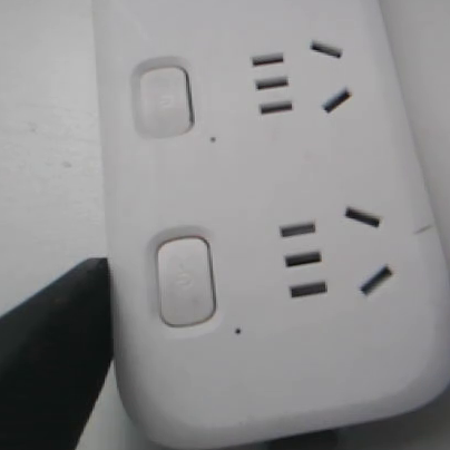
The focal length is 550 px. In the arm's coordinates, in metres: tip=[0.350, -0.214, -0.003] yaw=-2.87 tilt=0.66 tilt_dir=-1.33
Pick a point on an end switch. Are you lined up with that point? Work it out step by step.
End switch: pixel (186, 281)
Spot straight below the gripper: (288, 320)
Error right in the image ~ -0.021 m
Error up in the image ~ 0.007 m
Image right, in the arm's axes = (cos(yaw), sin(yaw)) = (cos(-2.87), sin(-2.87)) = (-0.963, -0.268)
Image up, in the arm's axes = (-sin(yaw), cos(yaw)) = (0.268, -0.963)
Move = error right * image right + error up * image up = -0.021 * (-0.963, -0.268) + 0.007 * (0.268, -0.963) = (0.022, -0.001) m
Goal = tip + move = (0.350, -0.214) + (0.022, -0.001) = (0.372, -0.215) m
Length of the move = sqrt(0.022**2 + (-0.001)**2) = 0.022 m
Lined up (within 0.02 m)? 0.022 >= 0.02, so no
